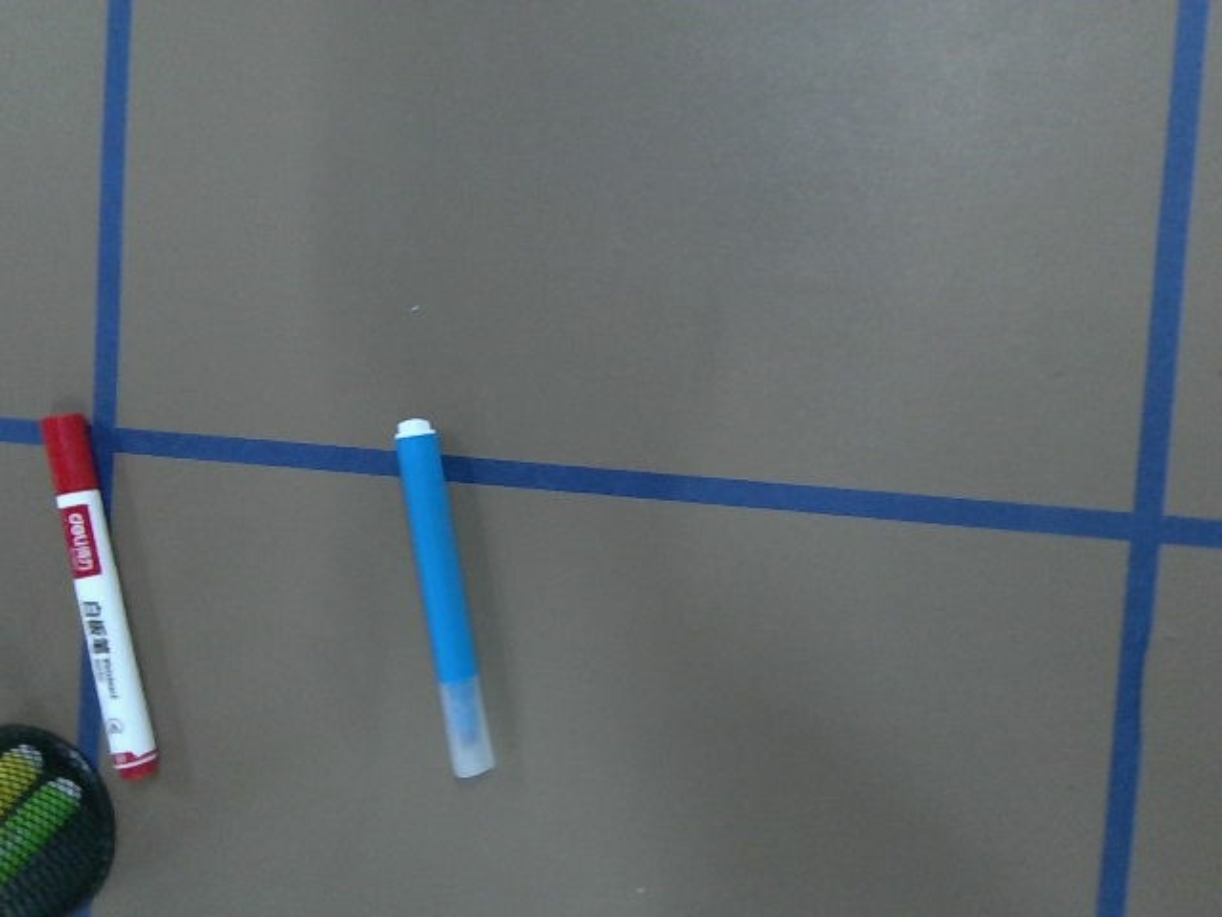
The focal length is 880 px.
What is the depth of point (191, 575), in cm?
35.0
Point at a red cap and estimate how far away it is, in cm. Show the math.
Pixel: (65, 434)
Opposite edges: (61, 414), (75, 489)
Span in the image = sqrt((75 - 61)^2 + (489 - 414)^2) = 76 px
Real span ≈ 3.0 cm
Distance from the camera = focal length * real span / span in the image = 880 * 3.0 / 76 = 34.7 cm
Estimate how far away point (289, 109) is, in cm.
34.0
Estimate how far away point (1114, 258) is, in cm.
30.8
